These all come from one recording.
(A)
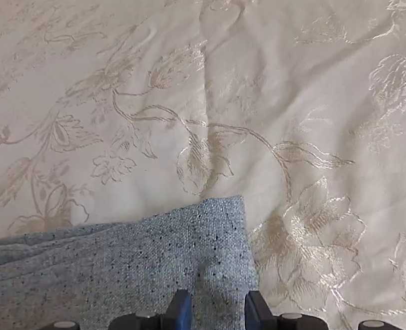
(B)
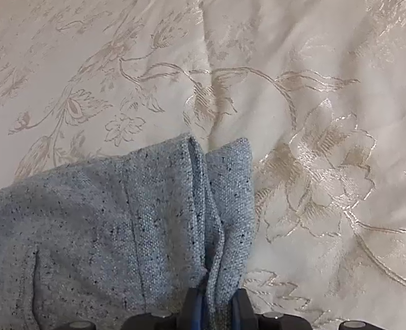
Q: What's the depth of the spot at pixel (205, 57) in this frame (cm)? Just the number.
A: 27.2
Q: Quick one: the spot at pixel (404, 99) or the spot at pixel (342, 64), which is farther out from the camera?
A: spot at pixel (342, 64)
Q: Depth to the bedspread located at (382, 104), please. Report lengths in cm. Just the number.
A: 18.6
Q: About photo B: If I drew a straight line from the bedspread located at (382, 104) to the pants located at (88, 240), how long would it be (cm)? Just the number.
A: 17.1
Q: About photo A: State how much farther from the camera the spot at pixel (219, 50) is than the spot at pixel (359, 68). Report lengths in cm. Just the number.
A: 6.4
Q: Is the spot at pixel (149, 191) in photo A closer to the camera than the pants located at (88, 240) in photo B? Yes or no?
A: No.
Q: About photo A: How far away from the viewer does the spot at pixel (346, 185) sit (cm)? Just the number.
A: 20.9
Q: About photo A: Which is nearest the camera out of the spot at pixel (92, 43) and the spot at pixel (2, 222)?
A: spot at pixel (2, 222)
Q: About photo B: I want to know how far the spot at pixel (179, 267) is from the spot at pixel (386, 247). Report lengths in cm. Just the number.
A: 9.3
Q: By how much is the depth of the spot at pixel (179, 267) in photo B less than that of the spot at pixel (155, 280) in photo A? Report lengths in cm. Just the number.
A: 2.6
